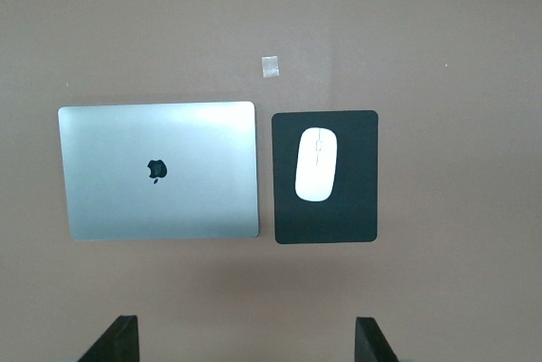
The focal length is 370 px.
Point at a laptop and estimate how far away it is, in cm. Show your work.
Location: (165, 170)
Opposite edges: (63, 174), (255, 168)
Size in pixels = sqrt((255 - 63)^2 + (174 - 168)^2) = 192 px
Real size: about 30.2 cm
Depth = focal length * real size / size in pixels = 370 * 30.2 / 192 = 58.2 cm
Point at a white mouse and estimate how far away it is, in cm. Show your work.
Location: (317, 156)
Opposite edges: (312, 200), (320, 128)
Size in pixels = sqrt((320 - 312)^2 + (200 - 128)^2) = 72 px
Real size: about 11.2 cm
Depth = focal length * real size / size in pixels = 370 * 11.2 / 72 = 57.6 cm
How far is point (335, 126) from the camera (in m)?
0.563
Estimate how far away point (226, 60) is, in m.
0.553
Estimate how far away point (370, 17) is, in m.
0.541
